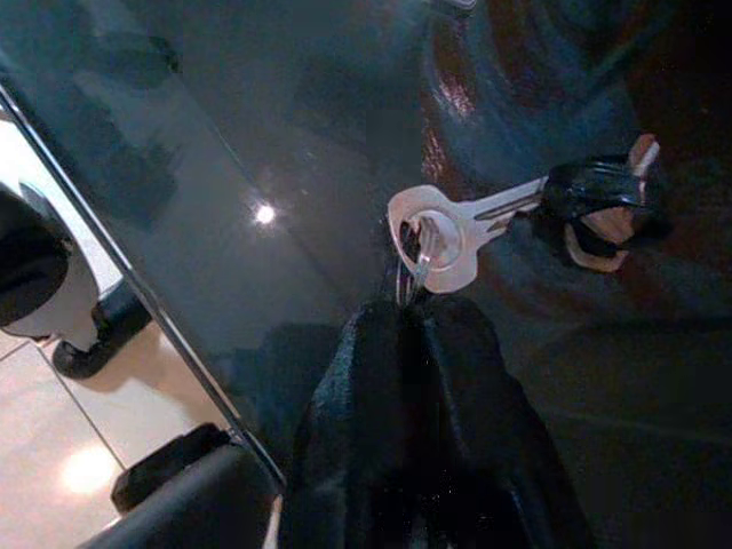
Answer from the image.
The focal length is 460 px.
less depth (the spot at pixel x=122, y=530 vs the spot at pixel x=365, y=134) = the spot at pixel x=365, y=134
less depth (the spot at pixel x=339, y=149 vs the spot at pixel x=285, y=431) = the spot at pixel x=285, y=431
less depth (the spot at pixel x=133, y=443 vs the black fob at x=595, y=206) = the black fob at x=595, y=206
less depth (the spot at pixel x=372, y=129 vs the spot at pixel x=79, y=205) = the spot at pixel x=79, y=205
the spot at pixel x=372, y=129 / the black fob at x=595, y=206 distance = 0.063 meters
